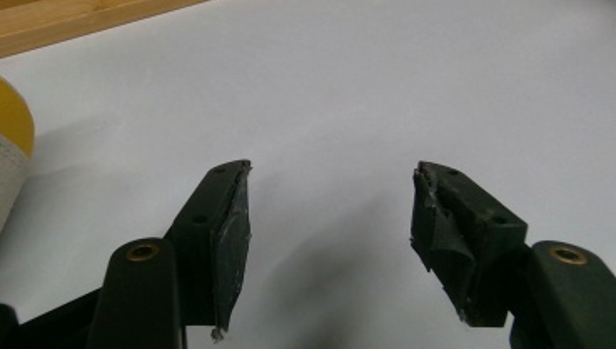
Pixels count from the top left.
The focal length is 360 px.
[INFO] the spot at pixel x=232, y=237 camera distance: 80 mm
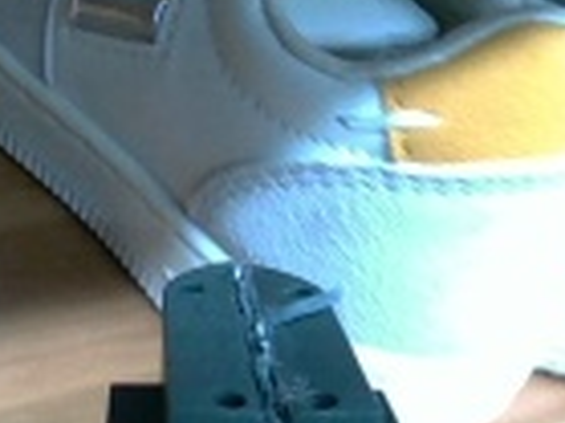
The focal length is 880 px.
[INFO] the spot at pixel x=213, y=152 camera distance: 133 mm
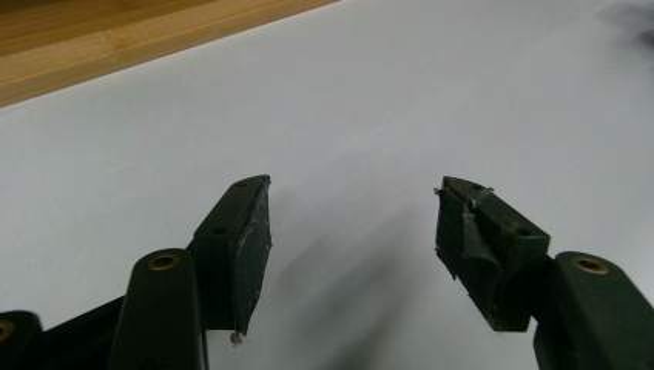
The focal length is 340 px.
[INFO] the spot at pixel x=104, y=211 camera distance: 120 mm
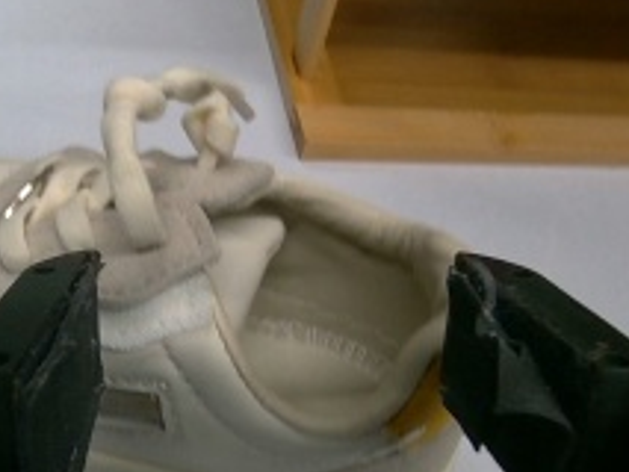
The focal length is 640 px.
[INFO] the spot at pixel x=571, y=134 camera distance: 268 mm
